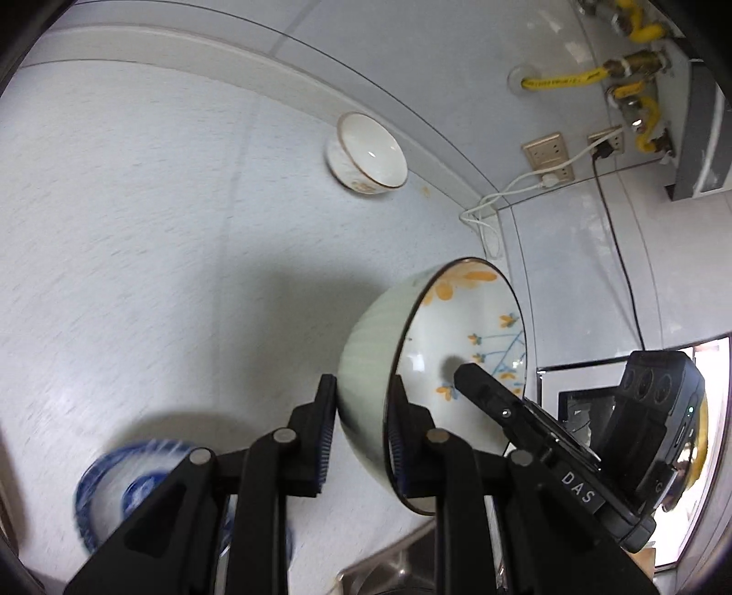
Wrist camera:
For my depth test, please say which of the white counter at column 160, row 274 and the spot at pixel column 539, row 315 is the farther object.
It's the spot at pixel column 539, row 315.
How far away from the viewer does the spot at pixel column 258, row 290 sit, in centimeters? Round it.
24 centimeters or so.
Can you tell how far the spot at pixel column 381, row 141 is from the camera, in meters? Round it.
It's about 0.35 meters away.
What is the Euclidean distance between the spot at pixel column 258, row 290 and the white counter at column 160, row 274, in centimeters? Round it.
It comes to 9 centimeters.
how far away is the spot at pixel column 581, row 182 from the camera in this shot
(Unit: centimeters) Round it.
It's about 43 centimeters away.
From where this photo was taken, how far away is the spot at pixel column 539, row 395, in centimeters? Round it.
Roughly 49 centimeters.
